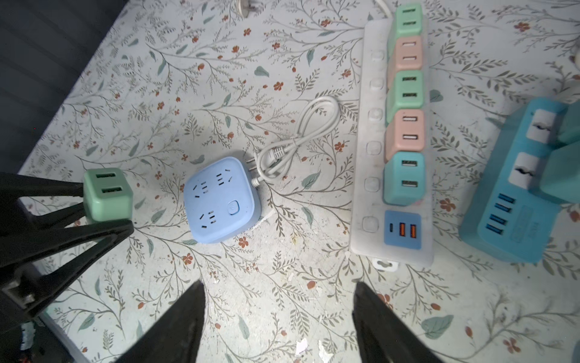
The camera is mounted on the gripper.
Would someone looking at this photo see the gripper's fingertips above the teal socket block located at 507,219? No.
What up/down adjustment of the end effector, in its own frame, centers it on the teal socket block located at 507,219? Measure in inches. Down 1.3 inches.
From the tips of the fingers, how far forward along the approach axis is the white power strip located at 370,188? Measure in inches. 5.3 inches.
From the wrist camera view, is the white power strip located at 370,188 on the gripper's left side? No.
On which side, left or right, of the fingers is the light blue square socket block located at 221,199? Left.
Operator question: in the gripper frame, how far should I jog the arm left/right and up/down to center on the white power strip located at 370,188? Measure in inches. Right 4.1 inches, down 1.0 inches.
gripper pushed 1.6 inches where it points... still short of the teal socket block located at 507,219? Yes.
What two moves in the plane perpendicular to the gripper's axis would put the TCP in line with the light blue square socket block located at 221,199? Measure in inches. Left 3.0 inches, down 2.4 inches.
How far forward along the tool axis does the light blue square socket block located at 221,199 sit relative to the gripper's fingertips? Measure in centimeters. 17.2 centimeters.
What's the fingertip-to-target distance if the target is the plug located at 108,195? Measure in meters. 0.149 meters.
